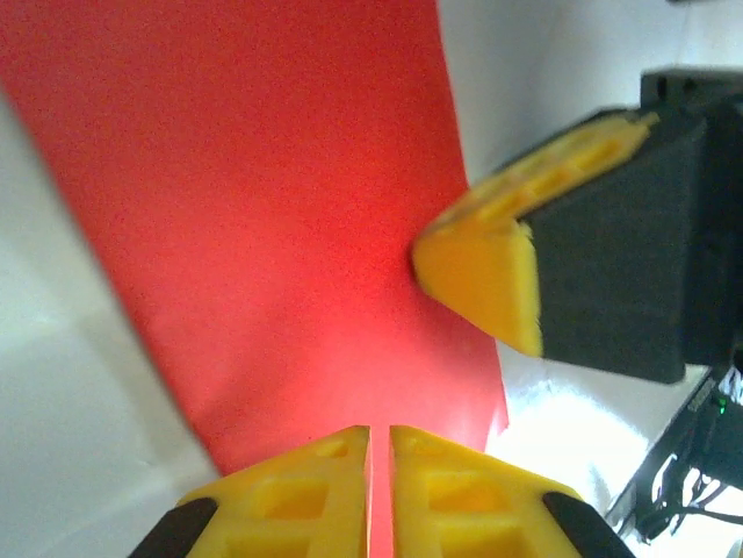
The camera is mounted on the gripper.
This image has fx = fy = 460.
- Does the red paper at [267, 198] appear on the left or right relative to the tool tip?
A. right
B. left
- B
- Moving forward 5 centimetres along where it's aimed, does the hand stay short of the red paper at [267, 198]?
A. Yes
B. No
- B
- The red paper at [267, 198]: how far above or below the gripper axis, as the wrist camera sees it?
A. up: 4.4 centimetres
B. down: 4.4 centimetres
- A
